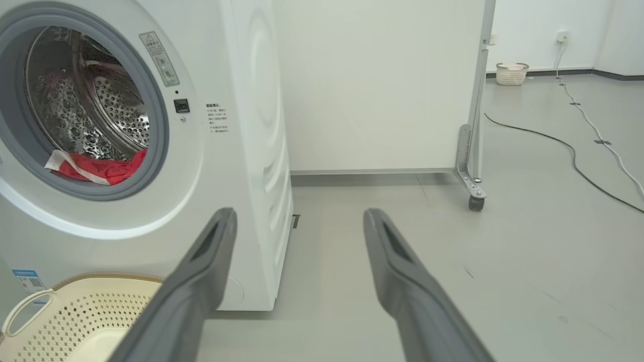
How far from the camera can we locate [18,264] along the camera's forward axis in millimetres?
603

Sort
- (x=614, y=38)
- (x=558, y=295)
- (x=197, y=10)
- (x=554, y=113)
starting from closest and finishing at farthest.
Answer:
1. (x=197, y=10)
2. (x=558, y=295)
3. (x=554, y=113)
4. (x=614, y=38)

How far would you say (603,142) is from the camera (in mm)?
1445

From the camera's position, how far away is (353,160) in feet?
3.668

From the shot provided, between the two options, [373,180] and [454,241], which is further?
[373,180]

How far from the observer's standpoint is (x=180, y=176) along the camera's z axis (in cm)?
53.6

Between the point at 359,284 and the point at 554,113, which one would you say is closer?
the point at 359,284

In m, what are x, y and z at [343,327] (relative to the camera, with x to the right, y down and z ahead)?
(0.044, 0.296, 0.639)

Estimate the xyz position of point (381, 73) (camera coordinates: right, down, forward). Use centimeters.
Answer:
(16.7, -31.1, 100.1)

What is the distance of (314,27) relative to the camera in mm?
949

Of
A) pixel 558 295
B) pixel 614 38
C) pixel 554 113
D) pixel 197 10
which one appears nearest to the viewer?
pixel 197 10

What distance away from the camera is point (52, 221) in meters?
0.565

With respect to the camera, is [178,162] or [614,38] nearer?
[178,162]

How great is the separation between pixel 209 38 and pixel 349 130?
67.6 cm

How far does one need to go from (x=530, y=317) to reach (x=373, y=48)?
2.512 ft

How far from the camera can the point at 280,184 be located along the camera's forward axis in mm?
799

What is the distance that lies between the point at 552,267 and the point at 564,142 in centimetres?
93.0

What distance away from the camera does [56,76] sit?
1.889 feet

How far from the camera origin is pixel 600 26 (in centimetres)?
248.9

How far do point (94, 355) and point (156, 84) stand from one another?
0.538m

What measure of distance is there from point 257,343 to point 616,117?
204.9 cm

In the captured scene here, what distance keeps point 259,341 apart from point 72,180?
0.472 metres

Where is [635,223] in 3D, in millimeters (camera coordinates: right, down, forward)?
(849, 116, 926)
